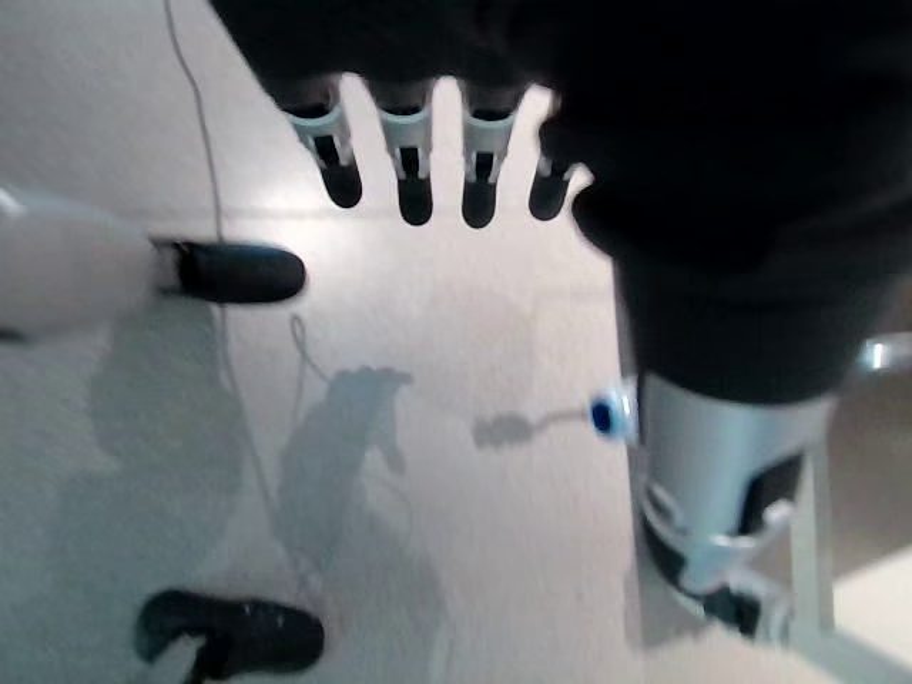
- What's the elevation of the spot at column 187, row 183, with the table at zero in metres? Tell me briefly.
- Its height is 0.000m.
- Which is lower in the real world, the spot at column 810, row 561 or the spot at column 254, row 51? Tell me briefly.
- It's the spot at column 810, row 561.
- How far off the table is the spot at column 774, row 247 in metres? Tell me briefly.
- Its height is 0.484m.
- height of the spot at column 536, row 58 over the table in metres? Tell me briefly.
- Its height is 0.491m.
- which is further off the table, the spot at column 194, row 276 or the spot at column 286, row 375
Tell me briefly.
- The spot at column 194, row 276 is higher.
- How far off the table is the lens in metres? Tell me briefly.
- It's 0.552m up.
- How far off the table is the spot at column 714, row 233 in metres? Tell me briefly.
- It's 0.477m up.
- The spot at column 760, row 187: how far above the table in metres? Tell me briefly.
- Its height is 0.489m.
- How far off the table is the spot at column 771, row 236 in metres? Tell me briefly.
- Its height is 0.484m.
